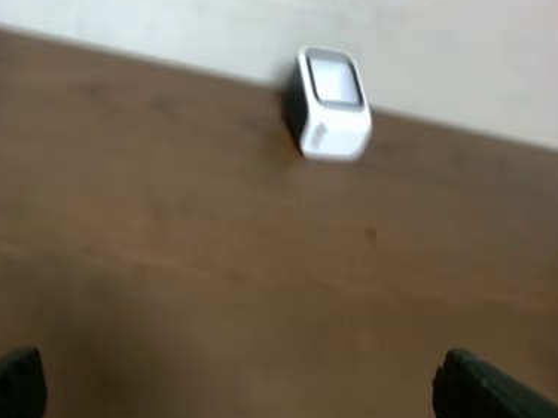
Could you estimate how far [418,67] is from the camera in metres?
0.720

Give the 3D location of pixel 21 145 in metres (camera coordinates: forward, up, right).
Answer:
(0.457, 0.063, -0.255)

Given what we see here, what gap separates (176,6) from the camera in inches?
23.47

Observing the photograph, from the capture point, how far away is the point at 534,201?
2.389 feet

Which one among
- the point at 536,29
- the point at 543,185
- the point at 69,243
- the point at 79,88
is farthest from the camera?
the point at 543,185

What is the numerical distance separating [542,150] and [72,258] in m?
0.791

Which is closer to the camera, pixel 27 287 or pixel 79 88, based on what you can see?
pixel 27 287

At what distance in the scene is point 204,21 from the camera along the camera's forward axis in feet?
2.023

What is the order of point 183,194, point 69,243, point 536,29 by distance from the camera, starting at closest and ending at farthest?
point 69,243 → point 183,194 → point 536,29

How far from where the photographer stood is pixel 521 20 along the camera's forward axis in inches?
27.14

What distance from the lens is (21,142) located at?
1.508 feet

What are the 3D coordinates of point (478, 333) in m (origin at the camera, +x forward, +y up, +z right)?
(0.503, -0.125, 0.198)

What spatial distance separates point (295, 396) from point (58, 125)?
0.358 m

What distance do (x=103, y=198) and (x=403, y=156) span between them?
421 millimetres

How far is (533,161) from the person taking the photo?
0.820 metres

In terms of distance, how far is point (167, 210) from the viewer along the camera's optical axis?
466 millimetres

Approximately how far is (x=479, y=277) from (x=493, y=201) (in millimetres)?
166

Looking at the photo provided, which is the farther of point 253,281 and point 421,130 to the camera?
point 421,130

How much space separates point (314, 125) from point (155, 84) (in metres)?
0.210

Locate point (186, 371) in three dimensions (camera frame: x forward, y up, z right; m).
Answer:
(0.364, -0.123, -0.071)

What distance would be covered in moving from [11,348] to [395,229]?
0.411 metres

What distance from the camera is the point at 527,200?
2.378 feet

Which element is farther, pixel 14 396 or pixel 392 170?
pixel 392 170
